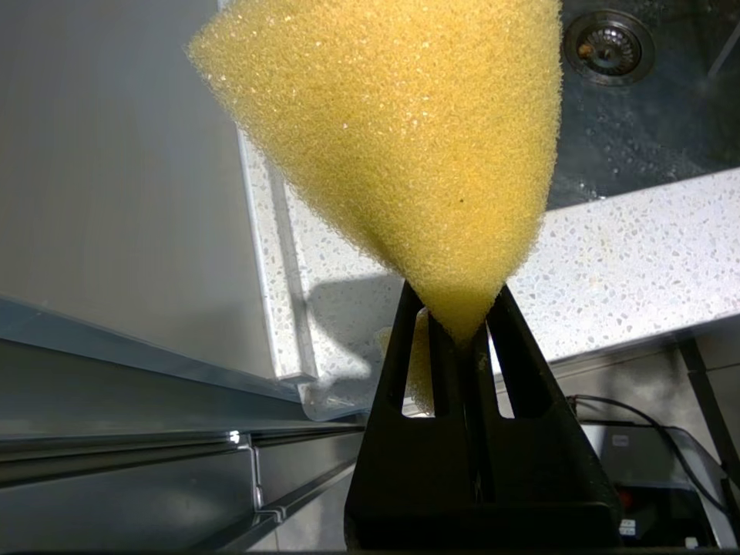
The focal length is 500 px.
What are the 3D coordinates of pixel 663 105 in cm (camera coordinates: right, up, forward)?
(37.1, 21.9, 60.2)

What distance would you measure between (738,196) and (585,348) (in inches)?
6.60

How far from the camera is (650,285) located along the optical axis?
295mm

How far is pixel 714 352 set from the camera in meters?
0.91

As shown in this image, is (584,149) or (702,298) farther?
(584,149)

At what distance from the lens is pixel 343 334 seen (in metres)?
0.32

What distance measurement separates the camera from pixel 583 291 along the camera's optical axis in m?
0.30

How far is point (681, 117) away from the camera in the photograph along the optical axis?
1.942 feet

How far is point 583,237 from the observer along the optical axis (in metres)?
0.31

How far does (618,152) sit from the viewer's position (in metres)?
0.58

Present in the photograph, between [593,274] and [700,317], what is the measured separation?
68mm

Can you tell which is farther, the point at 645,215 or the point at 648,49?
the point at 648,49

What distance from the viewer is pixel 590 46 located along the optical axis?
0.64 m

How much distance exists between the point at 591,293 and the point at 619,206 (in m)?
0.07

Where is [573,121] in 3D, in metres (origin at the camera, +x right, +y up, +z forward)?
(0.256, 0.196, 0.608)

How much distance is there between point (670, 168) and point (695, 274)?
0.34 metres

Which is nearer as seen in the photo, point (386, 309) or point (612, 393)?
point (386, 309)
